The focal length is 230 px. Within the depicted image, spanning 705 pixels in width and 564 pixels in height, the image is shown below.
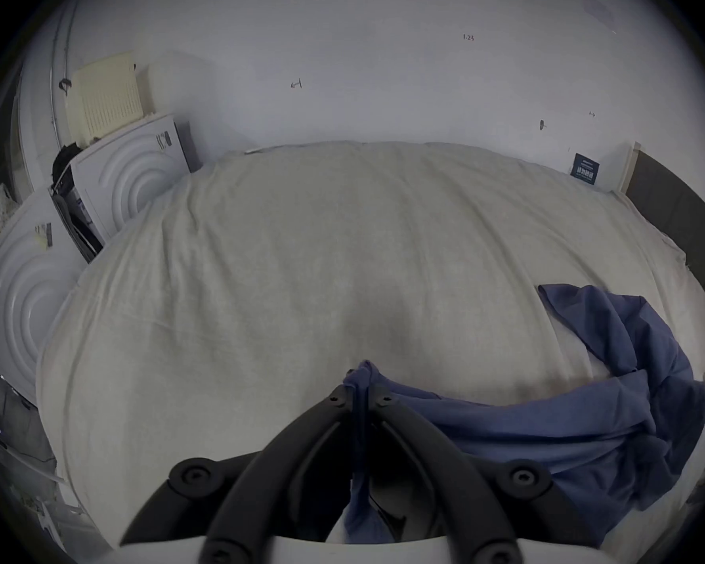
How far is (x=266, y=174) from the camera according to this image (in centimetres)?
50.4

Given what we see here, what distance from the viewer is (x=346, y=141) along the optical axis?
28.49 inches

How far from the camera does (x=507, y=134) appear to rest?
0.624m

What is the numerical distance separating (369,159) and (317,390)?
54.3 cm

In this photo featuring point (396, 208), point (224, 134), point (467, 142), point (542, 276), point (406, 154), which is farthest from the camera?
point (224, 134)

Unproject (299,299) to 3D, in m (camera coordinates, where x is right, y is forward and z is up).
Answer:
(-0.051, 0.214, -0.016)

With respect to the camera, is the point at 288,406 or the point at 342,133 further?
the point at 342,133

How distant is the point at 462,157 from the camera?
0.537 metres

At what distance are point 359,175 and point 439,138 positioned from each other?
0.542 meters

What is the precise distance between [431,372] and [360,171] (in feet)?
1.402

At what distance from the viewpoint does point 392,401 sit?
3.29 inches

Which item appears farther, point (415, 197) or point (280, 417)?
point (415, 197)

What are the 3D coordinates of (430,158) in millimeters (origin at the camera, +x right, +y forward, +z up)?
(205, 523, 331)

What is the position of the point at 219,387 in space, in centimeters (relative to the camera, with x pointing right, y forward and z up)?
(-11.3, 15.6, -8.9)

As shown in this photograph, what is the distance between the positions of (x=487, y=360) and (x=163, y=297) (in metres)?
0.371

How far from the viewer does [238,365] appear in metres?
0.170

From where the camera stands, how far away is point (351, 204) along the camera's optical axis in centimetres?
33.8

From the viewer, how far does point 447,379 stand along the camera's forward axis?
0.492 ft

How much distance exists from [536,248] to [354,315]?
0.270 meters

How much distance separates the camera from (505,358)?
6.06 inches

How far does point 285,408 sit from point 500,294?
22.3 cm

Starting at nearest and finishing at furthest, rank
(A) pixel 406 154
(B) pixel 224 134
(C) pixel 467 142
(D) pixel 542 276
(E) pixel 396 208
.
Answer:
1. (D) pixel 542 276
2. (E) pixel 396 208
3. (A) pixel 406 154
4. (C) pixel 467 142
5. (B) pixel 224 134

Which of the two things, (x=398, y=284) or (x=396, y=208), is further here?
(x=396, y=208)
